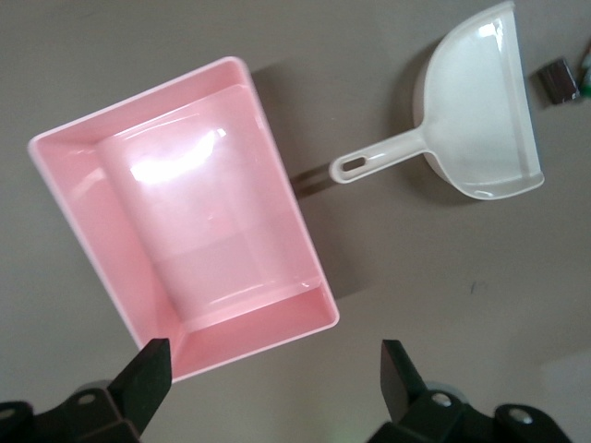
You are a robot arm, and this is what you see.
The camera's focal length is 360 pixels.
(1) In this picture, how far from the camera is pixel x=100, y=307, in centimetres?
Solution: 51.9 centimetres, roughly.
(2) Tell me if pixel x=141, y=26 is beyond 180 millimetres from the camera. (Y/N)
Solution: Y
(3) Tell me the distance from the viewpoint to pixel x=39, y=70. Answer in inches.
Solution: 17.3 inches or so.
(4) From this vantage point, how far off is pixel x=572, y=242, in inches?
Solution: Around 20.6 inches.
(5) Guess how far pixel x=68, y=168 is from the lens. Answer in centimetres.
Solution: Estimated at 41.3 centimetres.
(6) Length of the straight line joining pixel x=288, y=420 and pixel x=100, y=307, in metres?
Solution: approx 0.343 metres
